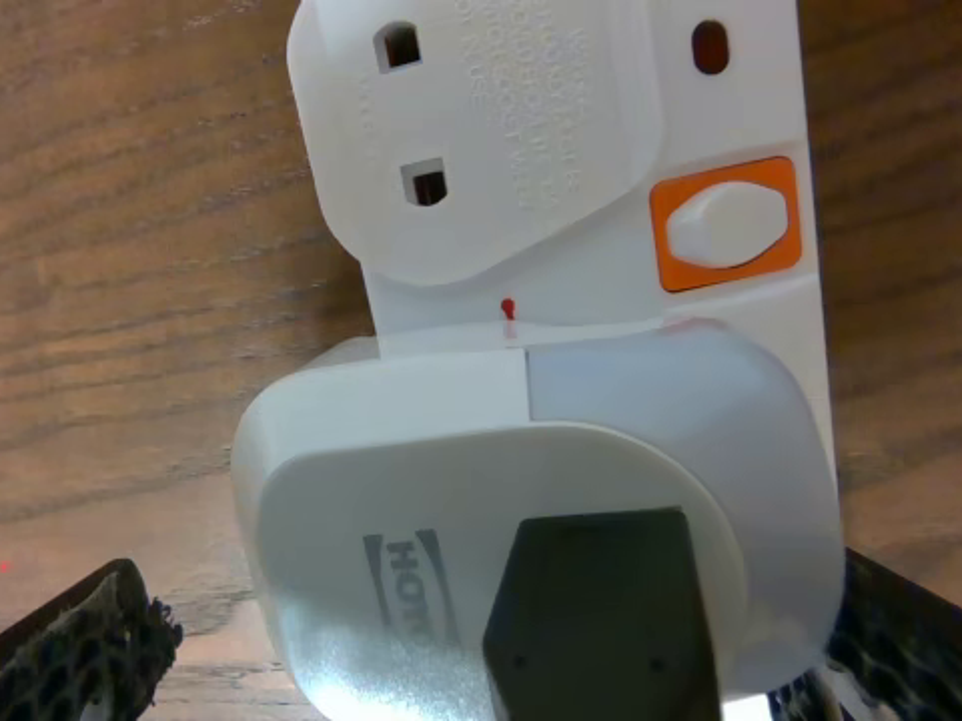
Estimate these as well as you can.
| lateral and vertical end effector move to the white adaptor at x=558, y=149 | 1.9 cm right / 6.0 cm up |
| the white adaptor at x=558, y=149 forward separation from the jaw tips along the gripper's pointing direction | 1.8 cm |
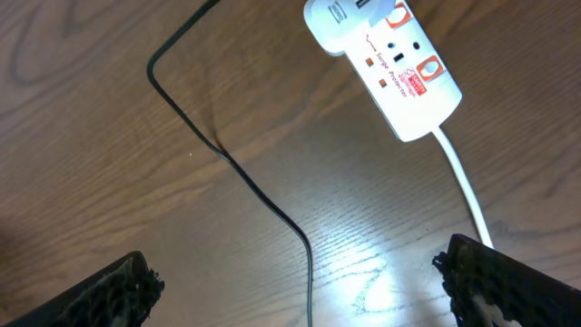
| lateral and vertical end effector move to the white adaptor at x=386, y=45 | 8.5 cm right / 5.7 cm up |
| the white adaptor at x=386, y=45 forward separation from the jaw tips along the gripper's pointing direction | 20.5 cm |
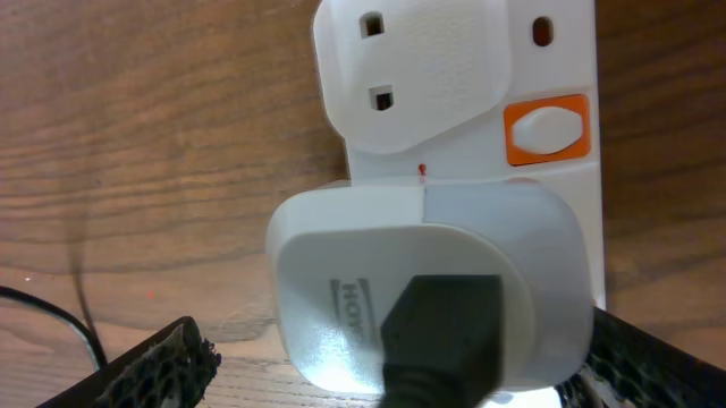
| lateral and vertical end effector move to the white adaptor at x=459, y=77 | 2.4 cm right / 6.2 cm up |
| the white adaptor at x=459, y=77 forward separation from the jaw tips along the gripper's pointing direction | 2.2 cm |
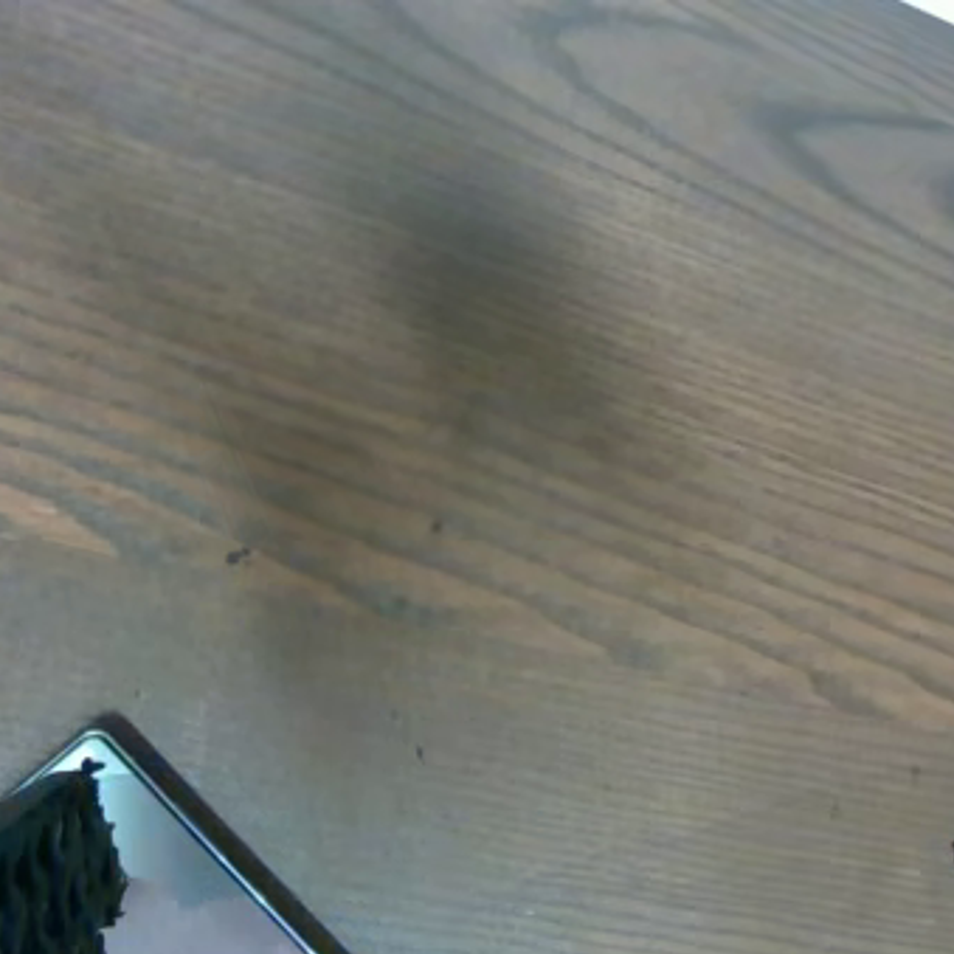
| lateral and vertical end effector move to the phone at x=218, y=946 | 9.9 cm left / 15.4 cm down |
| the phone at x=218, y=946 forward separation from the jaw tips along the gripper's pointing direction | 10.7 cm |
